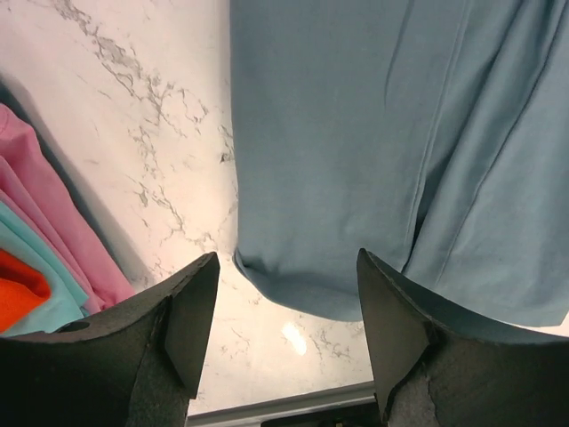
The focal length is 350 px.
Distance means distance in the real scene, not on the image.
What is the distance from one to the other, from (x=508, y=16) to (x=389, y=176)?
0.338 feet

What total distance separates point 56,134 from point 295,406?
357 mm

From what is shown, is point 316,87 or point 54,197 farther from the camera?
point 54,197

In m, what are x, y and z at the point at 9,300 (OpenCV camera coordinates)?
(-0.153, 0.046, 0.188)

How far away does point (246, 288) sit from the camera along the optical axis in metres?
0.294

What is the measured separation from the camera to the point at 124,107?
211mm

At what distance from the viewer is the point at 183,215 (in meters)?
0.254

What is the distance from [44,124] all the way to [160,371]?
8.15 inches

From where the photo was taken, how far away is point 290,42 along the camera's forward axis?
18.6 centimetres

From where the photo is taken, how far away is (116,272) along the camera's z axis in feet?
0.845

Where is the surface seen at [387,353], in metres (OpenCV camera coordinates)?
(0.030, 0.042, 0.106)

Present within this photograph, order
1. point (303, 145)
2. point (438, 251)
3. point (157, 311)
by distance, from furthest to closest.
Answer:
point (438, 251) → point (303, 145) → point (157, 311)

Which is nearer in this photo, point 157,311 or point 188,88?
point 157,311

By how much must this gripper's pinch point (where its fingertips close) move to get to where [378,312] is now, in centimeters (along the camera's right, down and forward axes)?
(3.1, 1.4, -3.4)

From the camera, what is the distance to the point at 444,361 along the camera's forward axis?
0.215 ft

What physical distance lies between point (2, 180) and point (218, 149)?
12.4 centimetres

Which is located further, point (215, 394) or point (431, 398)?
point (215, 394)

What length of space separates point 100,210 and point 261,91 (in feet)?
0.497

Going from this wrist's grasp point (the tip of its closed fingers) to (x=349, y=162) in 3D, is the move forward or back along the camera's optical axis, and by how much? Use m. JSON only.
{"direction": "forward", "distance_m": 0.074}

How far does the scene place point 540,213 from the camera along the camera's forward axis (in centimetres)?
23.7

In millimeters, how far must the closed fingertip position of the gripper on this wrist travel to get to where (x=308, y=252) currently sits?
116

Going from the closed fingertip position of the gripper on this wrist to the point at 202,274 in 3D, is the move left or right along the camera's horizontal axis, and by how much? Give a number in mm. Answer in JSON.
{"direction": "left", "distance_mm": 29}

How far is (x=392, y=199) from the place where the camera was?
0.238 meters

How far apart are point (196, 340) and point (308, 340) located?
0.758 ft

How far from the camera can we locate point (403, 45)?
0.184 metres

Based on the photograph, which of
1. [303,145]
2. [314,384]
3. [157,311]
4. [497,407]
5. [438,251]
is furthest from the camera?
[314,384]

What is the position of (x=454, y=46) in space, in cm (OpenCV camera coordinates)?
(8.8, -8.9, 18.3)
